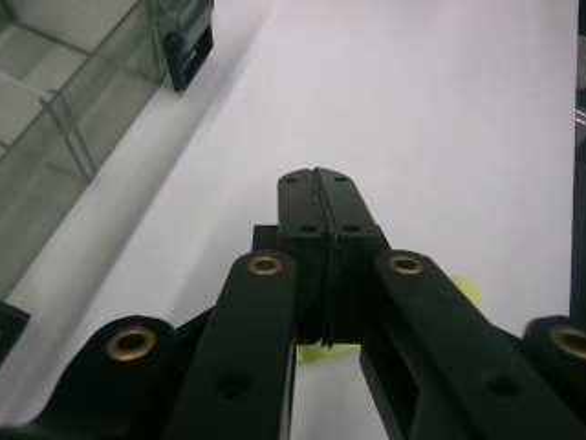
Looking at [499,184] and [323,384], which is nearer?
[323,384]

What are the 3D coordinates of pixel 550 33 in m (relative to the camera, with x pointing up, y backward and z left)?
(0.103, -0.221, -0.142)

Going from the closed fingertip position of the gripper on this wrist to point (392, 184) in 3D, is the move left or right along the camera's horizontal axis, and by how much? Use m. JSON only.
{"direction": "right", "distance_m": 0.032}

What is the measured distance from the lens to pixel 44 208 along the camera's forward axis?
0.367 ft

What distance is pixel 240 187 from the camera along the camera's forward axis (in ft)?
0.471

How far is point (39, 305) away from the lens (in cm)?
11.4

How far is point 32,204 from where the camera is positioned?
0.104 m

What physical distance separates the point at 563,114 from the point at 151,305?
205 millimetres

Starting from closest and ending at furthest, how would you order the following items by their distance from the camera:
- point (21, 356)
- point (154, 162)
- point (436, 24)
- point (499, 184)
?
point (21, 356) → point (154, 162) → point (499, 184) → point (436, 24)

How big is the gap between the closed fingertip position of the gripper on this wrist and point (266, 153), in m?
0.052

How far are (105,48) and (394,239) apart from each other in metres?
0.111

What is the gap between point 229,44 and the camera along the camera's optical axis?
0.563 feet

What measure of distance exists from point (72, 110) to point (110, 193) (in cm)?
3.5

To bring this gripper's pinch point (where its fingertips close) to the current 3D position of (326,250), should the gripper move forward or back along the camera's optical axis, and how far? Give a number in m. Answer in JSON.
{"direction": "back", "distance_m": 0.027}

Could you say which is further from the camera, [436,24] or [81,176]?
[436,24]

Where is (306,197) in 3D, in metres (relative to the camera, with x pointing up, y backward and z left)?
(0.006, -0.100, -0.003)

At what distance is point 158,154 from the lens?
0.468 feet

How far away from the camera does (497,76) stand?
7.76 inches

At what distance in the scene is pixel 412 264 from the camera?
7.9cm

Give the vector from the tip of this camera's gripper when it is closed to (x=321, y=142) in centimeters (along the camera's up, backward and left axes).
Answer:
(3.3, -4.7, -0.4)

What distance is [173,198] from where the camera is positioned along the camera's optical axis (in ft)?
0.448

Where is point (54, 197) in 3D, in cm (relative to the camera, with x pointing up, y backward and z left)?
(0.7, -11.4, 7.0)

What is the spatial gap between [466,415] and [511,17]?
241mm

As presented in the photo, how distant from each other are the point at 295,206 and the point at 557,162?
148 millimetres

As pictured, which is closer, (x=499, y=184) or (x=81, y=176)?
(x=81, y=176)

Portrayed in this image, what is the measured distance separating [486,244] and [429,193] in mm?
29

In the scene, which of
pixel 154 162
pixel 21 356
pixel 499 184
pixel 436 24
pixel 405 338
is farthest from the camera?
pixel 436 24
